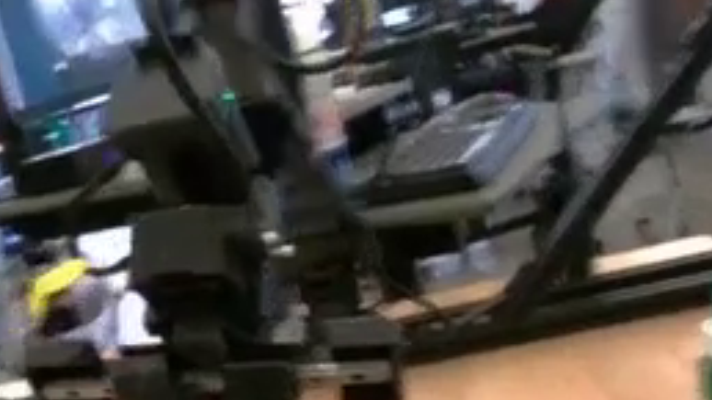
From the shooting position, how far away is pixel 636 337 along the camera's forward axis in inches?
27.21

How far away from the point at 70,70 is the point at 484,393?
0.889 meters

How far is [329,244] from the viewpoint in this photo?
0.706m

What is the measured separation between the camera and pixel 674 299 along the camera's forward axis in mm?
731

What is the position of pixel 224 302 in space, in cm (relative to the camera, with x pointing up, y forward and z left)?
(-4.7, 40.6, 6.1)

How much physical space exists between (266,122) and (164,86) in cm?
8.2

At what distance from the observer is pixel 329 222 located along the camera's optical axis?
70.2 cm

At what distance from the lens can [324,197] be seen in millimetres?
700

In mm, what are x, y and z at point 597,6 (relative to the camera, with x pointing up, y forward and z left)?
(745, 3798, -930)

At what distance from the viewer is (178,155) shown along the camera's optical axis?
42.3 centimetres

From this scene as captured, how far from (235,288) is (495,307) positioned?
38.7cm

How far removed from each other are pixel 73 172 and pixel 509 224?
0.639 m

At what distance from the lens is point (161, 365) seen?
1.293 feet

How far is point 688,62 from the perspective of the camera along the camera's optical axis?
705 millimetres

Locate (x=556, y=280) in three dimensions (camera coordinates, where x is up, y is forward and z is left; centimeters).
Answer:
(-7.0, 79.0, -16.8)

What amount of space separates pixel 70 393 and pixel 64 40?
97.8 cm

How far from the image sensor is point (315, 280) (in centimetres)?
73.0
